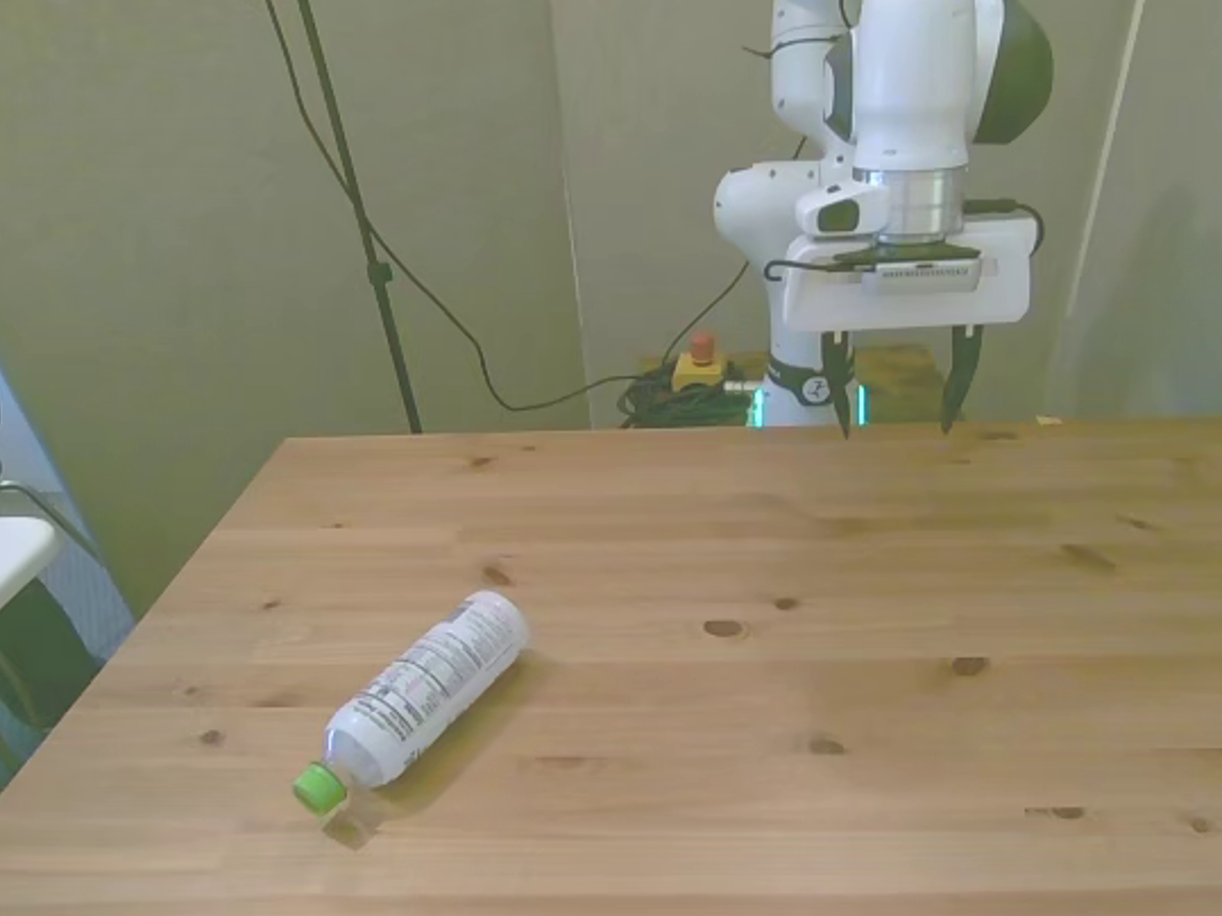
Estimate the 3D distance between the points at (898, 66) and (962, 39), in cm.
4.5
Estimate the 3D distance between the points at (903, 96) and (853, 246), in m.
0.108
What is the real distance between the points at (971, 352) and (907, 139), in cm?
18.5
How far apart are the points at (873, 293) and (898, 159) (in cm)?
10.4
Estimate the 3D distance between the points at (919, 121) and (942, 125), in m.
0.017
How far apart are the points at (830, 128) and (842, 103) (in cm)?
3.0
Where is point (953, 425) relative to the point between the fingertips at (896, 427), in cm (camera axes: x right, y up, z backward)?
4.5, 0.1, 1.4
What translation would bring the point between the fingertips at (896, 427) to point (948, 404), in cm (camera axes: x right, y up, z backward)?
3.9, 1.8, 2.1
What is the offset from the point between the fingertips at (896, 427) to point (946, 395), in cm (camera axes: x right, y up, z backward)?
3.9, 2.6, 1.5
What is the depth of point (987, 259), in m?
0.691
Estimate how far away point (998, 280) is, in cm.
69.5
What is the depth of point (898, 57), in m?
0.608
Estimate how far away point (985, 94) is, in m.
0.690
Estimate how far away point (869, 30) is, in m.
0.619
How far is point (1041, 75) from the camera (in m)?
0.689
